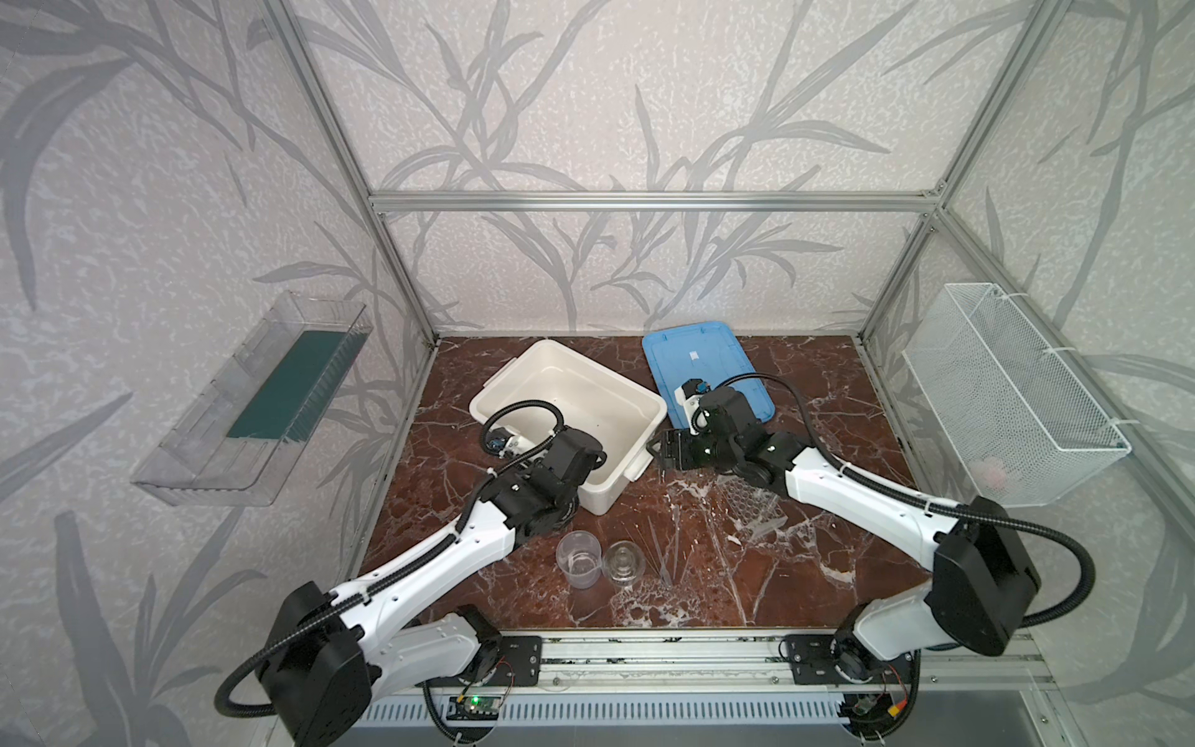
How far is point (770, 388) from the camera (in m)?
1.13
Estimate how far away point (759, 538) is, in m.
0.89
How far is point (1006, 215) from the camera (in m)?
0.83
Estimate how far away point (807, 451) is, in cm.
59.3
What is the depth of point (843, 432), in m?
1.05
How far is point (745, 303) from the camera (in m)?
1.21
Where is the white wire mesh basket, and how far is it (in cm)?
(1022, 422), 64.4 cm
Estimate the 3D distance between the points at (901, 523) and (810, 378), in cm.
71.9
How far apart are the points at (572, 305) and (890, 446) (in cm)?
83.3
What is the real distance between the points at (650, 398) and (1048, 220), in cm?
72.6
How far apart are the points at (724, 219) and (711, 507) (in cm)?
62.8
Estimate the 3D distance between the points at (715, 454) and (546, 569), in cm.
40.3
